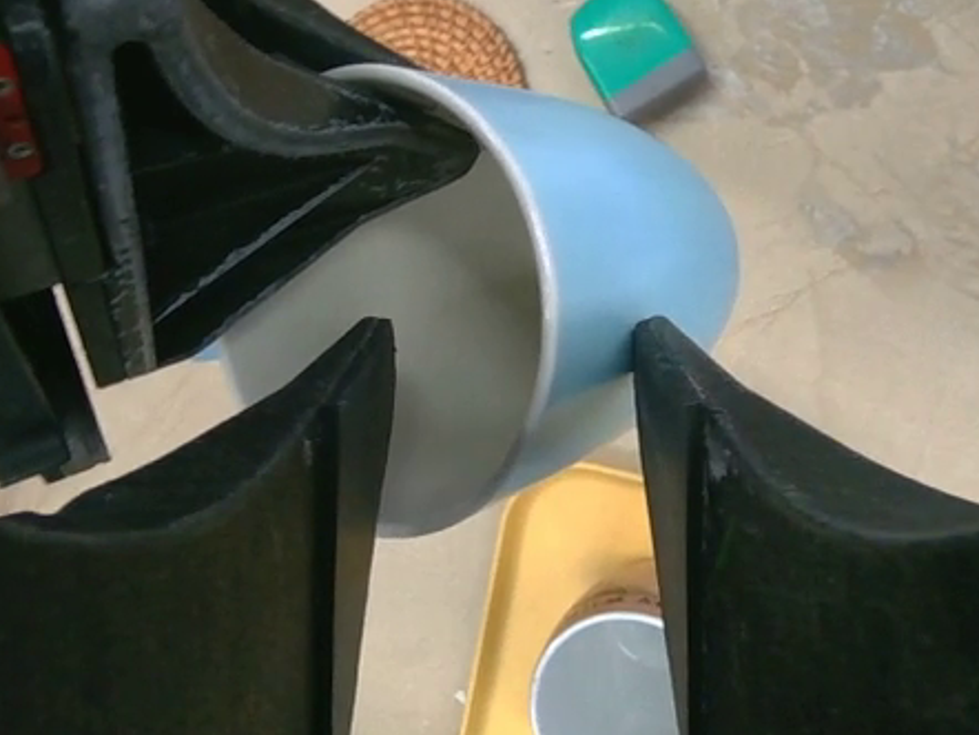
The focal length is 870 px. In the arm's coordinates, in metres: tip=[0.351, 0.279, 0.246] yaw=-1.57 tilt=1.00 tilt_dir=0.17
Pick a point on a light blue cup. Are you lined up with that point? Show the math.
Light blue cup: pixel (517, 275)
Where the gripper would land, going straight down: (657, 323)
Offset right in the image ≈ -0.015 m
Offset up in the image ≈ 0.013 m
Image right, in the arm's axes = (cos(yaw), sin(yaw)) = (cos(-1.57), sin(-1.57)) = (0.001, -1.000)
Image up, in the arm's axes = (-sin(yaw), cos(yaw)) = (1.000, 0.001)
Move = offset right × image right + offset up × image up = -0.015 × (0.001, -1.000) + 0.013 × (1.000, 0.001) = (0.013, 0.015) m
Goal = tip + move = (0.351, 0.279) + (0.013, 0.015) = (0.364, 0.294) m
Length of the move = √(0.013² + 0.015²) = 0.01985 m
Lined up (within 0.02 m)? 0.01985 < 0.02, so yes
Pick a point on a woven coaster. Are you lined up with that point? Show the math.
Woven coaster: pixel (439, 32)
Where the gripper would land, going straight down: (657, 323)
Offset right in the image ≈ -0.095 m
Offset up in the image ≈ 0.131 m
Image right, in the arm's axes = (cos(yaw), sin(yaw)) = (cos(-1.57), sin(-1.57)) = (0.001, -1.000)
Image up, in the arm's axes = (-sin(yaw), cos(yaw)) = (1.000, 0.001)
Move = offset right × image right + offset up × image up = -0.095 × (0.001, -1.000) + 0.131 × (1.000, 0.001) = (0.131, 0.095) m
Goal = tip + move = (0.351, 0.279) + (0.131, 0.095) = (0.482, 0.374) m
Length of the move = √(0.131² + 0.095²) = 0.162 m
Lined up (within 0.02 m)? 0.162 ≥ 0.02, so no
